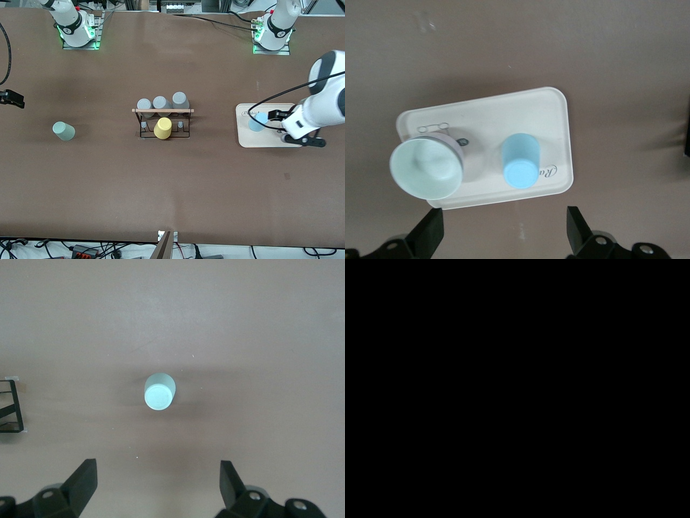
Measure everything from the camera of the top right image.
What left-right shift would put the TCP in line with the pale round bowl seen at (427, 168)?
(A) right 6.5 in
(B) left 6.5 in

B

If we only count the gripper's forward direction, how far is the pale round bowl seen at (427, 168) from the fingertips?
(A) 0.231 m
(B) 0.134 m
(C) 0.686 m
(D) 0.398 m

A

